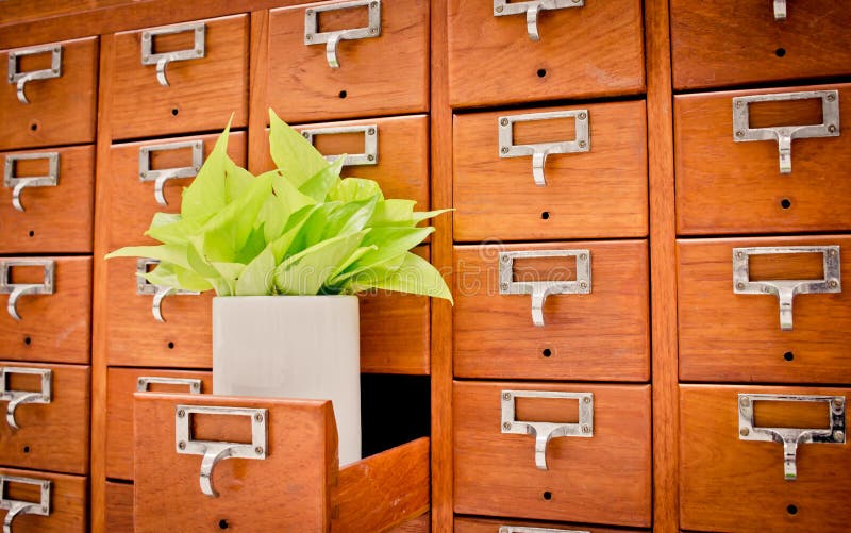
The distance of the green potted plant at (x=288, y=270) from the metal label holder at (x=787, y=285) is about 36 cm.
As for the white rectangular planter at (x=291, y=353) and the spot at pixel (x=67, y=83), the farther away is the spot at pixel (x=67, y=83).
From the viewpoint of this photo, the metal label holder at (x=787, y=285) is 83 cm away.
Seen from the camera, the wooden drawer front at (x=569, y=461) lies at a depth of 87 cm.
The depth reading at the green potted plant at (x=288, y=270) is 81 cm.
